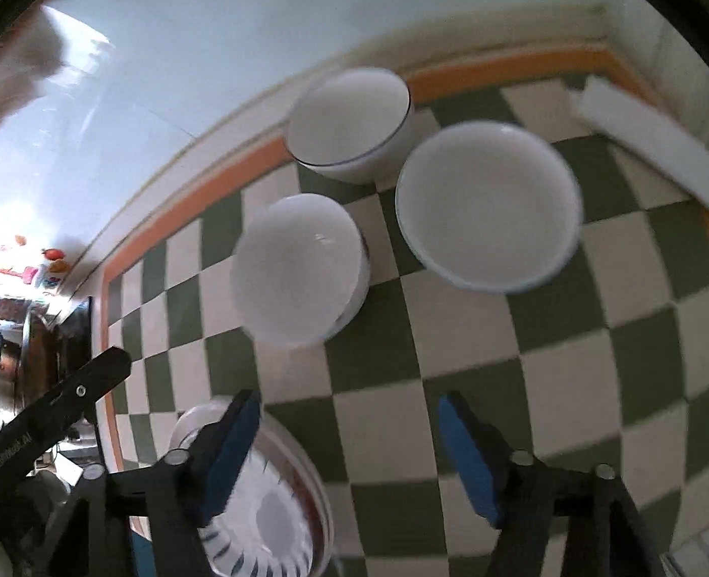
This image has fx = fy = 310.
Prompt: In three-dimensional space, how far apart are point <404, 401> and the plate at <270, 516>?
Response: The 3D distance between point <404, 401> and the plate at <270, 516> comes to 16.7 cm.

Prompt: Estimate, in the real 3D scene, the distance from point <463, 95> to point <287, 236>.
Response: Point <463, 95> and point <287, 236> are 21.6 cm apart.

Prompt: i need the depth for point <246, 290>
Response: The camera is separated from point <246, 290> by 24.1 cm.

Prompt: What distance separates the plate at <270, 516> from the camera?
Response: The plate at <270, 516> sits 22.0 cm from the camera.

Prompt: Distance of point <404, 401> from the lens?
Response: The distance from the camera to point <404, 401> is 22.0 cm.

